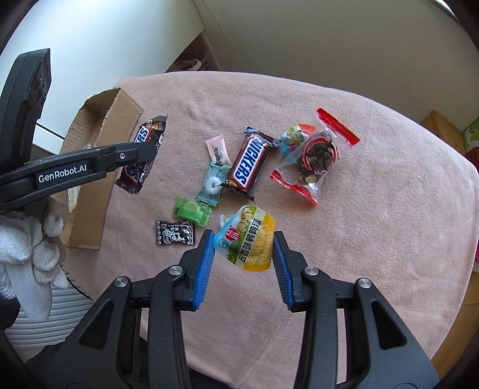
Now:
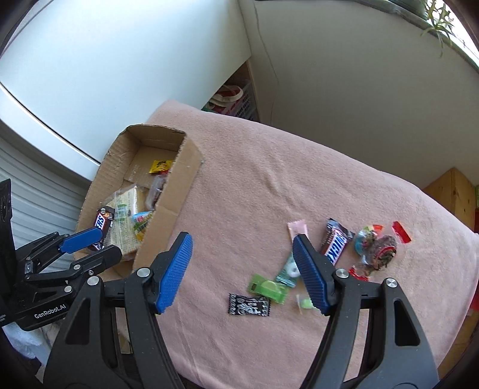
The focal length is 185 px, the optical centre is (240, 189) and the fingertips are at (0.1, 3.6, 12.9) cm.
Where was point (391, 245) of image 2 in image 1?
[321, 137]
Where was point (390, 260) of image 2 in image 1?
[330, 160]
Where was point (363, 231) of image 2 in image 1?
[287, 133]
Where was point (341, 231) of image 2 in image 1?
[261, 137]
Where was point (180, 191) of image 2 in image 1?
[118, 135]
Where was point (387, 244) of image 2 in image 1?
[316, 137]
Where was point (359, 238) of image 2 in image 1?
[284, 141]
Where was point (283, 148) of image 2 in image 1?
[205, 82]
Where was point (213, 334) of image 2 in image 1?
[147, 273]
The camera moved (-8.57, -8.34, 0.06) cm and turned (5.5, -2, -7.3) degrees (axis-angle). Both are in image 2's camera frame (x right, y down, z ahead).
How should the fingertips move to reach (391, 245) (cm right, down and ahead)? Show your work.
Match in image 1: (321, 137)
Lens distortion: too large to triangulate
Depth by eye ≈ 14.5 cm
Right of the camera ≈ 16.5 cm
Down from the camera ≈ 6.2 cm
Offset = (right, down, depth) - fingertips = (16.5, 6.2, 14.5) - (0.1, 3.6, 12.9) = (16.4, 2.6, 1.6) cm
Would closing now pinch that exact spot? no
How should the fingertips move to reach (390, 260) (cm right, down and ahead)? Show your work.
Match in image 1: (330, 160)
Lens distortion: too large to triangulate
Depth by eye ≈ 14.7 cm
Right of the camera ≈ 17.2 cm
Down from the camera ≈ 8.1 cm
Offset = (right, down, depth) - fingertips = (17.2, 8.1, 14.7) - (0.1, 3.6, 12.9) = (17.1, 4.5, 1.8) cm
Would closing now pinch that exact spot? no
